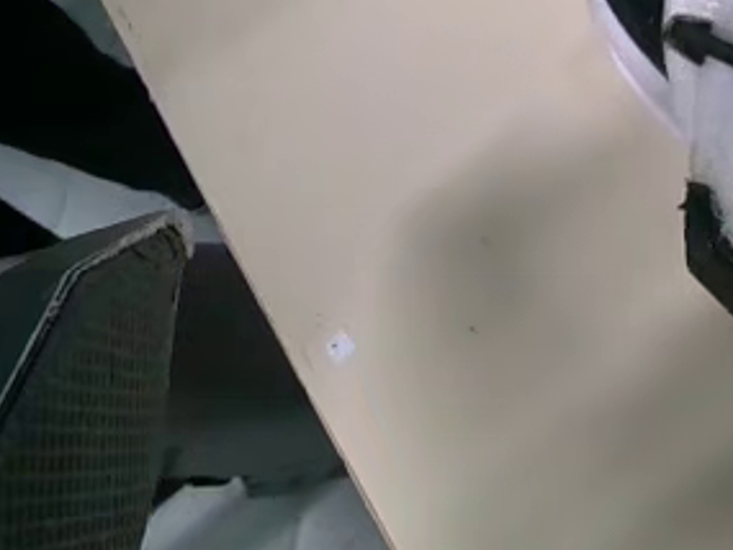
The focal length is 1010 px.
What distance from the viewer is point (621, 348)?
0.476 feet

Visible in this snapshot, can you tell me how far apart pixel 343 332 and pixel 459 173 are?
3.3 centimetres

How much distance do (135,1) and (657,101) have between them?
12.5 centimetres

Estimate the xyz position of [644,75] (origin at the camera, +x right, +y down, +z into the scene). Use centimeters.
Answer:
(4.4, -3.1, 15.4)

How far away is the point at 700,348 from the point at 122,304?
0.277 ft

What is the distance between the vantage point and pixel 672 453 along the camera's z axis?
136mm

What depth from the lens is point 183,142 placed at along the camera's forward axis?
20.1cm

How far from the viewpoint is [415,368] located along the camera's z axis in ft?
0.524

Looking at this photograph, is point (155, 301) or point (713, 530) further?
point (713, 530)

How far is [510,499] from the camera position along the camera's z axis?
14.5 cm

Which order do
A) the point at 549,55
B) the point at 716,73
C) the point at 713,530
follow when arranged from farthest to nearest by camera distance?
the point at 549,55 → the point at 713,530 → the point at 716,73

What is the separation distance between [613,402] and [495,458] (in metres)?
0.019

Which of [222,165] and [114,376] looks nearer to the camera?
[114,376]

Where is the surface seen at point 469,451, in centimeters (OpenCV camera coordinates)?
(1.5, 2.5, 15.0)

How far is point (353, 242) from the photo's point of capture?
0.570 ft

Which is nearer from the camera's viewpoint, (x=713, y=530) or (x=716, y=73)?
(x=716, y=73)

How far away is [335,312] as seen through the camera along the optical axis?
0.558ft

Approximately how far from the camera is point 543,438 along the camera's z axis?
0.478 feet

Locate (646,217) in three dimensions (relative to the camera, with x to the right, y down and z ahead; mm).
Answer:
(43, -9, 151)

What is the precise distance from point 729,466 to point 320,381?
6.5 centimetres

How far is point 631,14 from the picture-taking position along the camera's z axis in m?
0.152

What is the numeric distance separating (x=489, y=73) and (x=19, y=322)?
0.116m

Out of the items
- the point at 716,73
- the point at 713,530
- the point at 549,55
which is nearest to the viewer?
the point at 716,73
